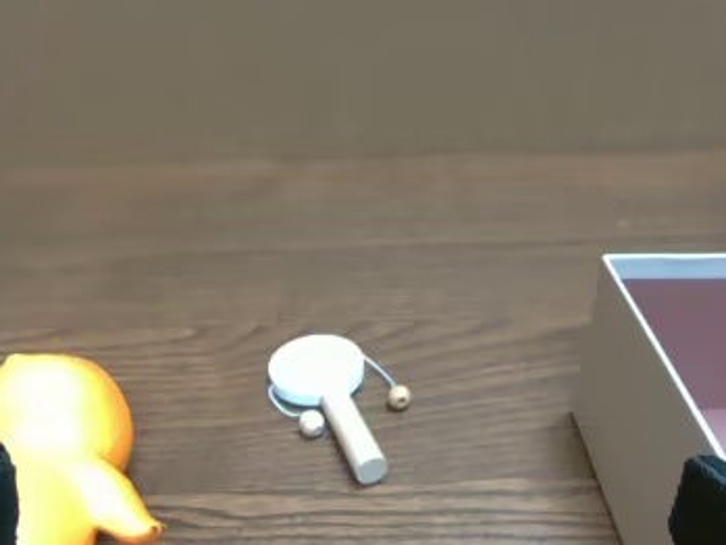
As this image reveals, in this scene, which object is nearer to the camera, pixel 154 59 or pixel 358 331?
pixel 358 331

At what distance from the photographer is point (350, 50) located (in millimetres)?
561

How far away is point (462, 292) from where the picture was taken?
0.430m

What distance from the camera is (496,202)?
53.2cm

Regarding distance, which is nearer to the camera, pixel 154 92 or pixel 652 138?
pixel 154 92

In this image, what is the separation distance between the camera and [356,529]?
28.5 cm

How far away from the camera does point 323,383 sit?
34.3cm

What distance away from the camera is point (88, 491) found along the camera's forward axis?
0.781 ft

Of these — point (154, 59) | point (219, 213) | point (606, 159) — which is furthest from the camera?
point (606, 159)

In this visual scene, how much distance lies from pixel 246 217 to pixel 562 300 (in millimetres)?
240

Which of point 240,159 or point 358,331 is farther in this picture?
point 240,159

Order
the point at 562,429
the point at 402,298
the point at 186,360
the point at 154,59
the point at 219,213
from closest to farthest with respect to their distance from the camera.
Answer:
the point at 562,429, the point at 186,360, the point at 402,298, the point at 219,213, the point at 154,59

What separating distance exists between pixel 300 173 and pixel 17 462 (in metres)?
0.382

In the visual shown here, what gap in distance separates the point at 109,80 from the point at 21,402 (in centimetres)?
38.2

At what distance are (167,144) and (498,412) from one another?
1.317ft

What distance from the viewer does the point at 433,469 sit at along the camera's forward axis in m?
0.311

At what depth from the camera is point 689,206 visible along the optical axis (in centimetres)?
52.2

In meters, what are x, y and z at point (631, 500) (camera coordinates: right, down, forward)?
(0.105, 0.089, 0.269)

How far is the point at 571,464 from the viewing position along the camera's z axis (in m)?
0.313

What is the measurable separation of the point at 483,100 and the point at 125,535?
1.545 feet

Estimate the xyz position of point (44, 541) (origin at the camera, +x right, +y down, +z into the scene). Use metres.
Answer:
(-0.100, 0.084, 0.213)

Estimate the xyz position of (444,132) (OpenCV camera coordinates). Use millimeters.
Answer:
(73, -127, 605)

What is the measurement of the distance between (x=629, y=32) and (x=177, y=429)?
1.574 ft
